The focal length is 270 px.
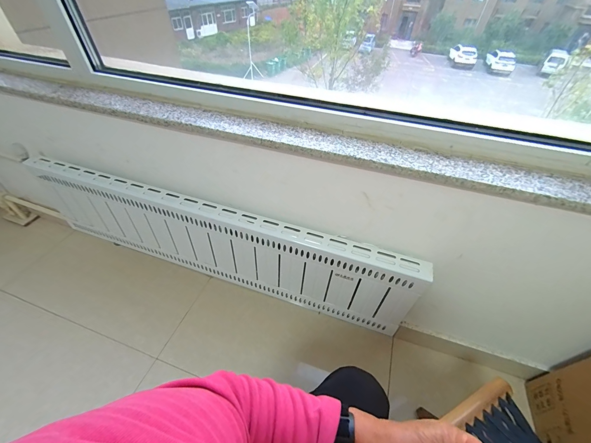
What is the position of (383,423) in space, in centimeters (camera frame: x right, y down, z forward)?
(11.3, 26.1, 34.4)

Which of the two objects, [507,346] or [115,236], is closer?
[507,346]

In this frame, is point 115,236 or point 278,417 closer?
point 278,417

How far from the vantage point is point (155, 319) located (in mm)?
1088

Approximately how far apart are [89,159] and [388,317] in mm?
1293

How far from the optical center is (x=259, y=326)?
3.484ft

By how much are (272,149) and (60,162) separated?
0.865 m

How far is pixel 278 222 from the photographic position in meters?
0.774

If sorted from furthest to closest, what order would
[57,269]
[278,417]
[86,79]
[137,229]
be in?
1. [57,269]
2. [137,229]
3. [86,79]
4. [278,417]

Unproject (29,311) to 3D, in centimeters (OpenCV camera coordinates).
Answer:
(-113.8, 38.4, 114.0)

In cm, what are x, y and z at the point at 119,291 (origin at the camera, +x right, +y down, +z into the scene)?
(-78.5, 31.1, 118.5)

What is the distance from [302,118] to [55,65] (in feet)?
2.959

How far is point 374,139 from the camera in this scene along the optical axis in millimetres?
655

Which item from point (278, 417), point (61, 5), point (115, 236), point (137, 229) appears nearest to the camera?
point (278, 417)

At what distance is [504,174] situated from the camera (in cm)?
56.5

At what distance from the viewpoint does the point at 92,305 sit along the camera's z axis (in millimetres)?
1150

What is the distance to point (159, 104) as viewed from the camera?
76.1 centimetres

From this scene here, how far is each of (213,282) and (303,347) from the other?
48.2 centimetres

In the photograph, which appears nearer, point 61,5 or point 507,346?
point 61,5

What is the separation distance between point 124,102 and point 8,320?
1093 millimetres

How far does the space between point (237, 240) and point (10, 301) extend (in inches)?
45.02

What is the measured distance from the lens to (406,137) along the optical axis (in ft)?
2.079

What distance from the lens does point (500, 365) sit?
945mm
